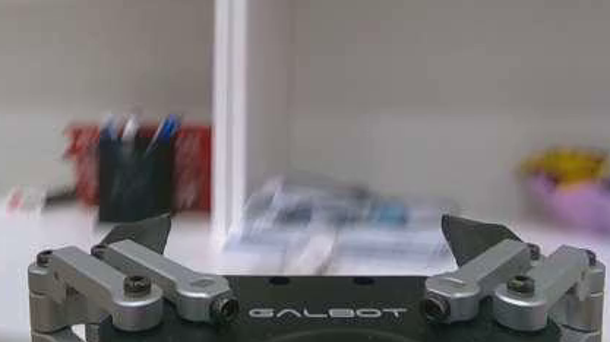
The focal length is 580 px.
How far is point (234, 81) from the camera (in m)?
0.66
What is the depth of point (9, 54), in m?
1.01
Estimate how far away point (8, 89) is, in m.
1.01
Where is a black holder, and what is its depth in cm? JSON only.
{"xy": [135, 170], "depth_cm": 65.8}
